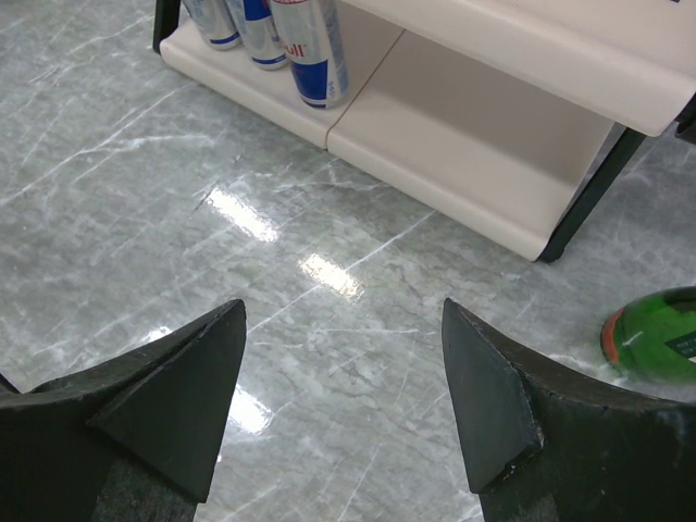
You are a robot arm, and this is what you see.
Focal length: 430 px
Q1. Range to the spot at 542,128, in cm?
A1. 40.3

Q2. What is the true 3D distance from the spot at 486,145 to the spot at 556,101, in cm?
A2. 8.2

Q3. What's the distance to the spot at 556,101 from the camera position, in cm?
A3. 40.9

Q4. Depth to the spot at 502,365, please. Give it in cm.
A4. 8.8

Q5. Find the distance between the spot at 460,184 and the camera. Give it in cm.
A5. 39.4

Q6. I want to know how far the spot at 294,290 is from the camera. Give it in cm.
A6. 40.8

